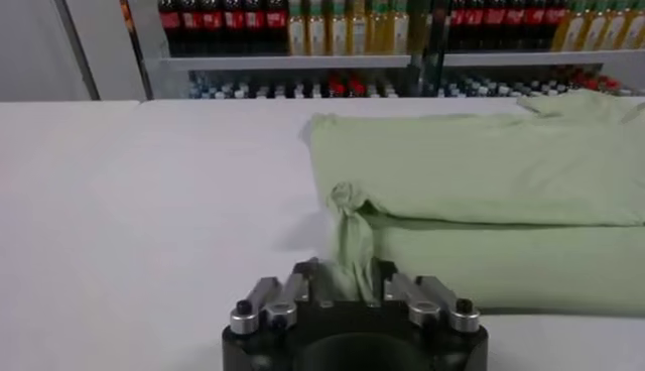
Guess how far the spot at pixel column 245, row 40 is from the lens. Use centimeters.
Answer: 117.0 centimeters
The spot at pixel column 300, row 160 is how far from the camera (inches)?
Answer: 15.2 inches
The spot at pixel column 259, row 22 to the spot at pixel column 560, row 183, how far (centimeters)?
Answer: 108.0 centimeters
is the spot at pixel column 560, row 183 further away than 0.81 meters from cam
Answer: no
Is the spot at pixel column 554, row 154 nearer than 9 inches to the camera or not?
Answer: no
